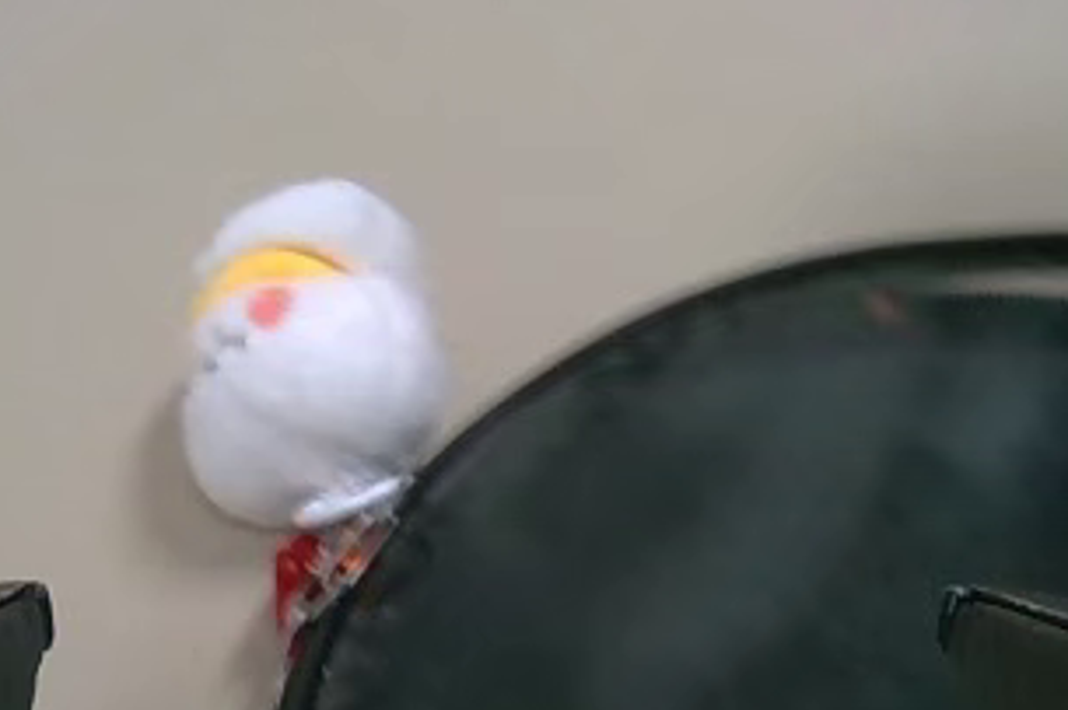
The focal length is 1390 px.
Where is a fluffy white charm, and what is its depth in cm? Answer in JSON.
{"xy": [313, 393], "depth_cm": 23.0}
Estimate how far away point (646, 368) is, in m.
0.247
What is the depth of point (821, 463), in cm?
22.6
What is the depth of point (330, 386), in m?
0.230
